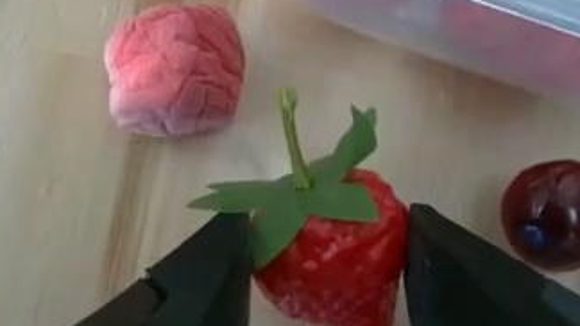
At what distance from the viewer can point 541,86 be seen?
5.35 inches

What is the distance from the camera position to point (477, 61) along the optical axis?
13.2 cm

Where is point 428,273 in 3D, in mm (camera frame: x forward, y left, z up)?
(90, -21, -17)

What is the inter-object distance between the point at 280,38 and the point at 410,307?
2.66 inches

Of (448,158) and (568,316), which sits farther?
(448,158)

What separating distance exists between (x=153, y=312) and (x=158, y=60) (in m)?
0.056

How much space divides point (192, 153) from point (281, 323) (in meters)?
0.041

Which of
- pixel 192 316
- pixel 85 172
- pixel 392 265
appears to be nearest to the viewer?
pixel 192 316

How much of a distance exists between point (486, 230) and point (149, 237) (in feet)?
0.246

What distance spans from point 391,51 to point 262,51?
3.1cm

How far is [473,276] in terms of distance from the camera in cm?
7.7

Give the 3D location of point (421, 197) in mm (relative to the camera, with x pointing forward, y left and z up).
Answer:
(133, -30, -8)

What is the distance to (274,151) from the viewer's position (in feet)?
0.426

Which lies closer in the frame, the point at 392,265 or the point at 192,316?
the point at 192,316

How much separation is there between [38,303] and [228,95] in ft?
0.188

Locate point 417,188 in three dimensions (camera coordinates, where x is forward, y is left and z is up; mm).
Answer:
(133, -29, -6)

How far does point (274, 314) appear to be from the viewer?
124 millimetres

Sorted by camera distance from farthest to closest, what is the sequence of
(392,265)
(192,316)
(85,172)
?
(85,172)
(392,265)
(192,316)

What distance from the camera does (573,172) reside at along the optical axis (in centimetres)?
11.8

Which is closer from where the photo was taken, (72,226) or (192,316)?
(192,316)

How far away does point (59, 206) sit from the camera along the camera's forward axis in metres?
0.122

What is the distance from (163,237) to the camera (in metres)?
0.124

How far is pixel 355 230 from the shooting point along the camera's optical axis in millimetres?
101
